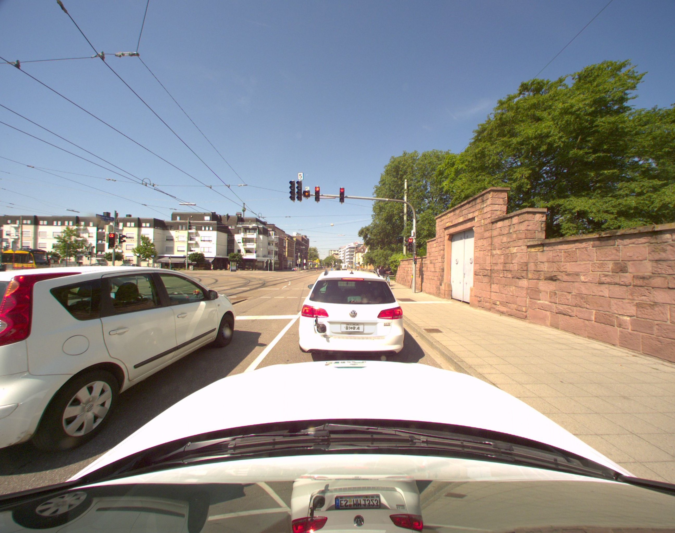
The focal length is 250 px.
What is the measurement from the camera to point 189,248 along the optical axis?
214ft

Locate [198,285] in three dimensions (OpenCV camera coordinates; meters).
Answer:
(-2.33, 0.32, 4.08)

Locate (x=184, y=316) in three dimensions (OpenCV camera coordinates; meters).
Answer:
(-2.22, 0.71, 3.55)

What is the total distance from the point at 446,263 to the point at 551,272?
233 inches

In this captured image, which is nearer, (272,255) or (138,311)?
(138,311)

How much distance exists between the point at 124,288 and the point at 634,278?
24.1 feet

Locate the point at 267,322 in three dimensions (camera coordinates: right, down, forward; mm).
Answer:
(-2015, 1527, 6775)

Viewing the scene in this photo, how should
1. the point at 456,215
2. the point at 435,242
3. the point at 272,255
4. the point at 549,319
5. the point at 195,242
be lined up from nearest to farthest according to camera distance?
the point at 549,319 → the point at 456,215 → the point at 435,242 → the point at 195,242 → the point at 272,255

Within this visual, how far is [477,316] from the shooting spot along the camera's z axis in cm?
703

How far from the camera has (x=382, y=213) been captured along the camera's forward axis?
23.2 meters

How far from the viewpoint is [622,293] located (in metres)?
4.22

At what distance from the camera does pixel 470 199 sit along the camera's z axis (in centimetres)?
917

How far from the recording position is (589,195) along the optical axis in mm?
11801

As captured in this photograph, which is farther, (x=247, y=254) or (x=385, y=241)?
(x=247, y=254)

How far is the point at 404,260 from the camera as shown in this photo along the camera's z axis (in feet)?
64.6

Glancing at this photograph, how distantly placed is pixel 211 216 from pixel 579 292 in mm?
76522

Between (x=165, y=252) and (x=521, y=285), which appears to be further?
(x=165, y=252)

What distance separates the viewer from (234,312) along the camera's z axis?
16.8ft

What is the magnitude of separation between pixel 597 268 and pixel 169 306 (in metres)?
7.11

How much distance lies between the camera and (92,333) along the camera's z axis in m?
2.30

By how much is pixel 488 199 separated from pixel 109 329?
9299mm

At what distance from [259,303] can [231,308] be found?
5.59 meters

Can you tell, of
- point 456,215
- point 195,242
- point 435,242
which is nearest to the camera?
point 456,215
